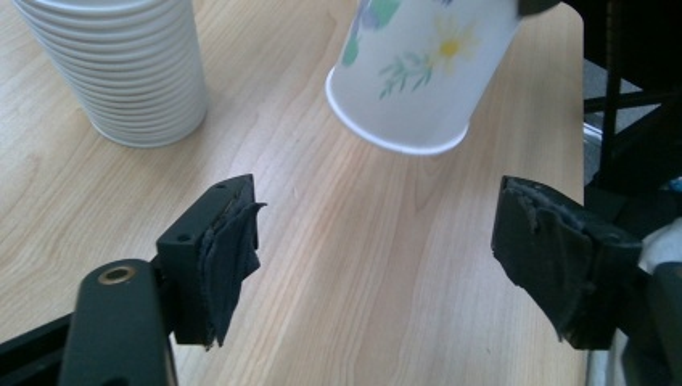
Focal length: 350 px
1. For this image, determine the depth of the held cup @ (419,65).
4.7 inches.
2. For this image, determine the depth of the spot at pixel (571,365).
8.3 inches.
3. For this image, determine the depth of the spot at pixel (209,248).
2.6 inches.
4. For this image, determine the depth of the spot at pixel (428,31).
4.4 inches.
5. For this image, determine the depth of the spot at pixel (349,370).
7.2 inches.
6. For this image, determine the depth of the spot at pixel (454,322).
8.2 inches.
